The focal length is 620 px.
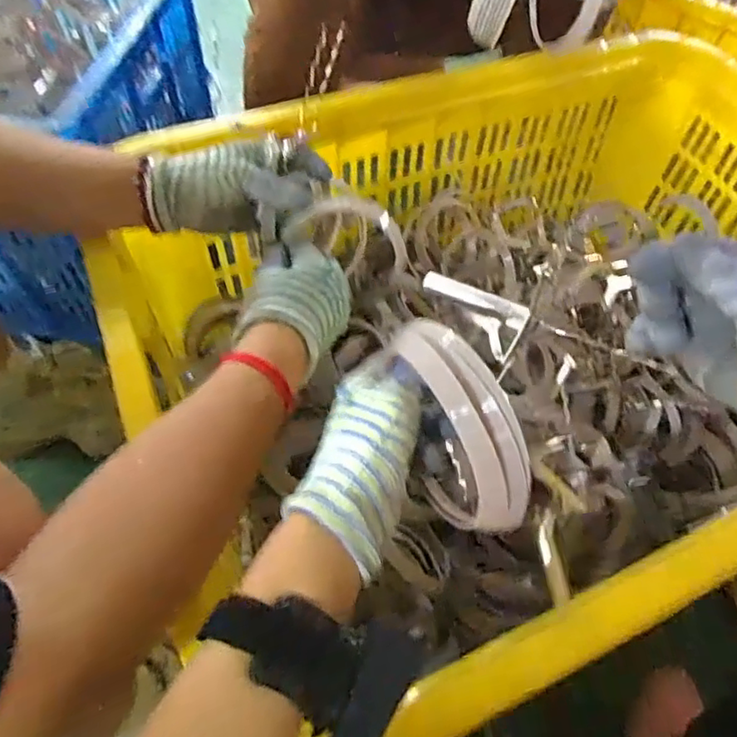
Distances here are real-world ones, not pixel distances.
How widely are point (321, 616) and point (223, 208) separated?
0.369 m

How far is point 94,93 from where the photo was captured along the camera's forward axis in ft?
2.320

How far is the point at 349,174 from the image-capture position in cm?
75.1

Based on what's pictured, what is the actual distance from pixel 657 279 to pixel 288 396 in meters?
0.263

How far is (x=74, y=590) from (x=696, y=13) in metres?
1.079

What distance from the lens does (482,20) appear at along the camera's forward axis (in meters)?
0.549

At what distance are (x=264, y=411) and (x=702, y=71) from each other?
766mm

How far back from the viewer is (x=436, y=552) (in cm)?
63.9

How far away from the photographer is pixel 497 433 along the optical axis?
27.8 cm

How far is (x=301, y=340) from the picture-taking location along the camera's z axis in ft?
1.598

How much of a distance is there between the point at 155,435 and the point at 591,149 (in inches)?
31.52

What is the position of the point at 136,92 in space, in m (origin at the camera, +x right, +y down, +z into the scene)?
(-0.300, -0.362, 0.800)

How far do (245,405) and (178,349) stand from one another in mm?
387

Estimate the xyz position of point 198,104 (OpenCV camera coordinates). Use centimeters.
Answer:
(-28.0, -44.4, 102.0)

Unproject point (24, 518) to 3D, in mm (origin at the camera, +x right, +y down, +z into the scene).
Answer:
(-200, 87, 384)

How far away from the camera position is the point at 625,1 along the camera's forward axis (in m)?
0.918

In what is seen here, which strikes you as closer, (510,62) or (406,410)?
(406,410)

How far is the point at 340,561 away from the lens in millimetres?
309

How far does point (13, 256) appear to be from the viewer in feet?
2.851

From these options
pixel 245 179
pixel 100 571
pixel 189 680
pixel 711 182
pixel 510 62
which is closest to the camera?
pixel 189 680

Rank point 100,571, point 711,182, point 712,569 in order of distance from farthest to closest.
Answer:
point 711,182
point 712,569
point 100,571

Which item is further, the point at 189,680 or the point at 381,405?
the point at 381,405

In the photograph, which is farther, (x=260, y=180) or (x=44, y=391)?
(x=44, y=391)
